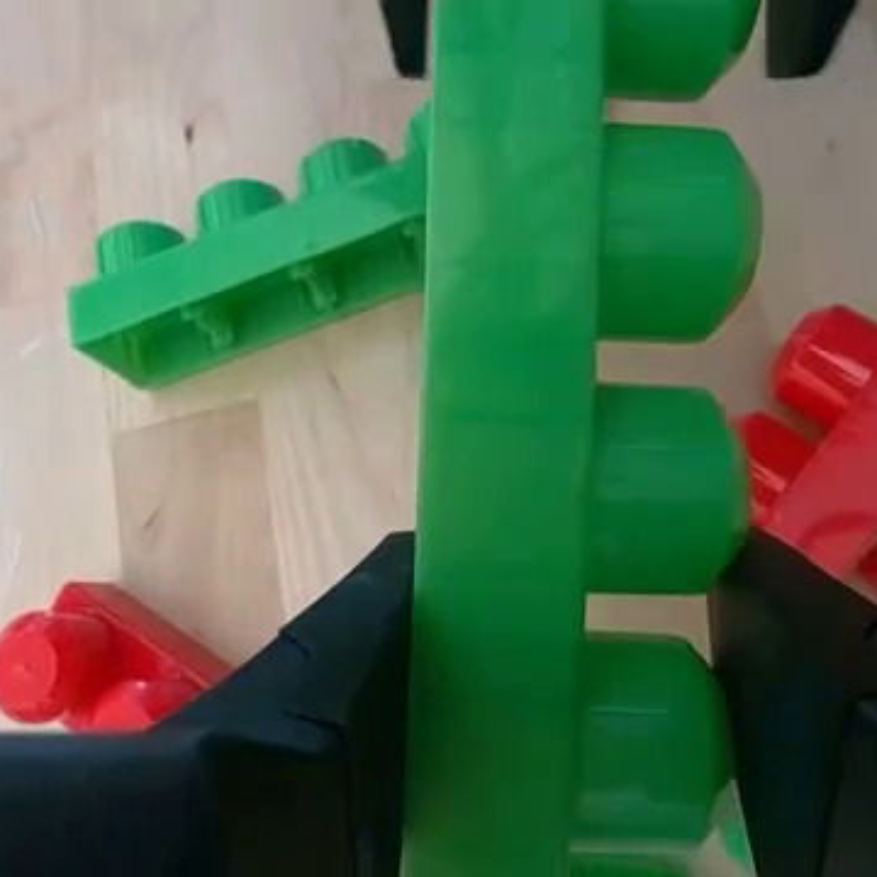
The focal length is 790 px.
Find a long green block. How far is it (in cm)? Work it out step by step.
Position in the image: (293, 264)
Edges: (229, 182), (287, 335)
Apparent span = sqrt((287 - 229)^2 + (335 - 182)^2) = 164 px
Actual span: about 4.3 cm
Depth = focal length * actual span / apparent span = 790 * 4.3 / 164 = 20.7 cm
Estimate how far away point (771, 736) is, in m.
0.079
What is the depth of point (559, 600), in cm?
8.5
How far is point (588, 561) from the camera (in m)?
0.087
